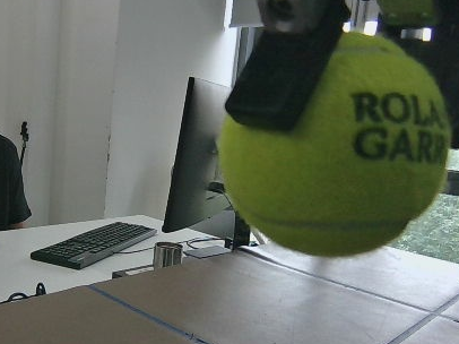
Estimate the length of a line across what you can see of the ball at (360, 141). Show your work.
Real span ≈ 6.9 cm
Endpoints: (247, 222), (437, 87)
Span in the image = √((437 - 247)² + (222 - 87)²) = 233 px
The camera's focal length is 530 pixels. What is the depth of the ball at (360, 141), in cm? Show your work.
Distance from the camera = focal length · real span / span in the image = 530 · 6.9 / 233 = 15.7 cm
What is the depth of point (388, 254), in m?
1.247
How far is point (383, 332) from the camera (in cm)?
76.0
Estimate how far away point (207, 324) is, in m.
0.729
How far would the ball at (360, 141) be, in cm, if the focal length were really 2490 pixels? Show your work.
Distance from the camera = focal length · real span / span in the image = 2490 · 6.9 / 233 = 73.7 cm
